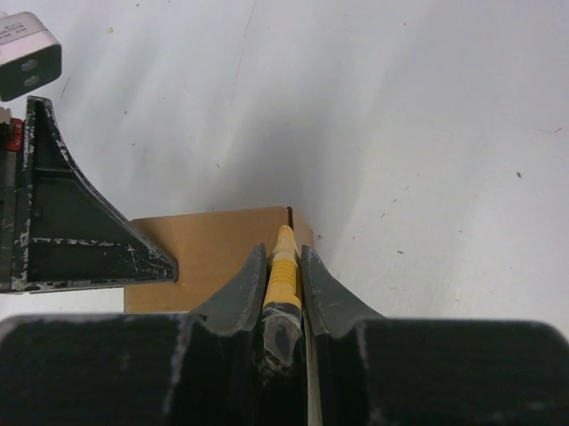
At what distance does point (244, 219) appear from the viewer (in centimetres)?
21.3

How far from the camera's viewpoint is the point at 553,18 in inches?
11.71

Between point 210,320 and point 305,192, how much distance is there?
24.6cm

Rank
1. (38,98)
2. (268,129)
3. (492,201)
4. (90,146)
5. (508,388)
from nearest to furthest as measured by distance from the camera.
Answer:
(508,388)
(38,98)
(492,201)
(268,129)
(90,146)

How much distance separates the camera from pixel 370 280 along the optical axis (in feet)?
0.944

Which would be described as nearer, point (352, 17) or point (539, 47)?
point (539, 47)

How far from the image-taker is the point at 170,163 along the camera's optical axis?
1.137ft

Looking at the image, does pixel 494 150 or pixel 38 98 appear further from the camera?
pixel 494 150

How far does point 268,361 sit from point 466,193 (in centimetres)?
26.1

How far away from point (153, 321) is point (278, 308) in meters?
0.054

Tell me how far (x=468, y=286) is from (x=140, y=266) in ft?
0.787

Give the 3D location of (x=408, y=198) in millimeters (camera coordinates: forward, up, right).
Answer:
(294, 15, 101)

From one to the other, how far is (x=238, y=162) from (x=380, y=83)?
15.0cm

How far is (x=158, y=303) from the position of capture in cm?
21.4

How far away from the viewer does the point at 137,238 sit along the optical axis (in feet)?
0.670

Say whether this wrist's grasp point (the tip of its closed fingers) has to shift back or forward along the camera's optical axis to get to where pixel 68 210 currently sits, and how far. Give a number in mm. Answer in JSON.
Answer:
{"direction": "forward", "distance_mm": 36}

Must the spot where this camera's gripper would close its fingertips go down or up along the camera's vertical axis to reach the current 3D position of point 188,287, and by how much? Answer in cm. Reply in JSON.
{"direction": "down", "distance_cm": 2.7}

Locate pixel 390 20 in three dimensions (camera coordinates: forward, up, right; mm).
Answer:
(328, 186, 97)

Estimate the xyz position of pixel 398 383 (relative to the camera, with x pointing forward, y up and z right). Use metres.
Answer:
(0.031, -0.015, 0.010)

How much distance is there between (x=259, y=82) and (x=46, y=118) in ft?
0.675

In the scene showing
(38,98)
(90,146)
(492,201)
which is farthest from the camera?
(90,146)

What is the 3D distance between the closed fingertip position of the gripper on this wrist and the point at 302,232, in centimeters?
9.0

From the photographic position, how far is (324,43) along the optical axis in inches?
13.28

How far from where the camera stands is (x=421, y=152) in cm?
29.9

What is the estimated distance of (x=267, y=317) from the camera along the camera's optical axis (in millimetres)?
85

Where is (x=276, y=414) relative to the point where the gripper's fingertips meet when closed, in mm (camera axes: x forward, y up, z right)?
(-72, -28, -2)

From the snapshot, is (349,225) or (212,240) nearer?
(212,240)
